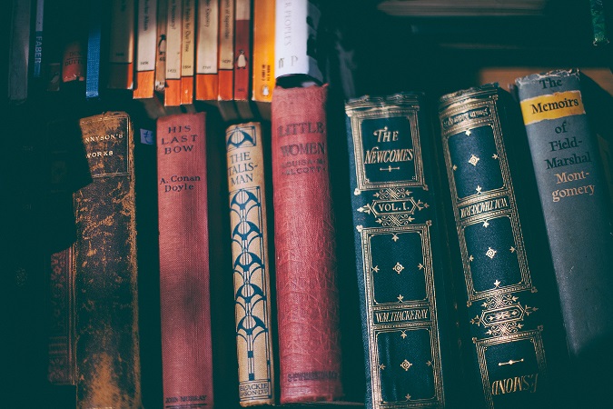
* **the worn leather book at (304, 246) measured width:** 1.4 inches
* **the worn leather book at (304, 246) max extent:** 7.4 inches
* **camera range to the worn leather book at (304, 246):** 23.1 inches
